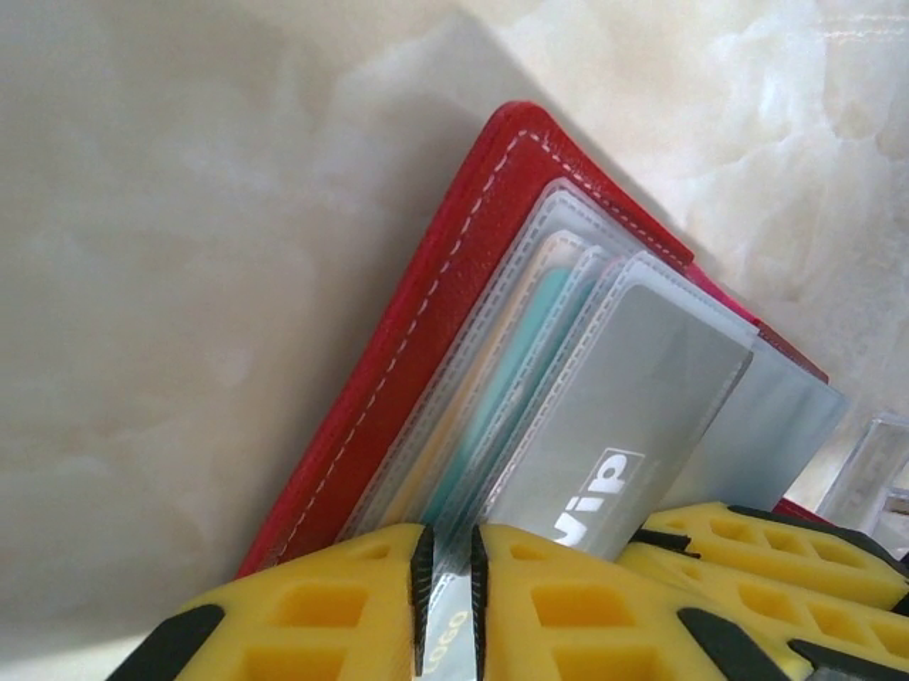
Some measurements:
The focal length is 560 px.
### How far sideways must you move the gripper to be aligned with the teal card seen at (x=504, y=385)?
right by 0.3 inches

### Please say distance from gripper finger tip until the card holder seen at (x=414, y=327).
1.7 inches

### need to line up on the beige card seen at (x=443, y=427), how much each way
left by 0.0 inches, up by 1.0 inches

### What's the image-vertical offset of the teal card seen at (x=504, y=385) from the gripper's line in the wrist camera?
up by 1.2 inches

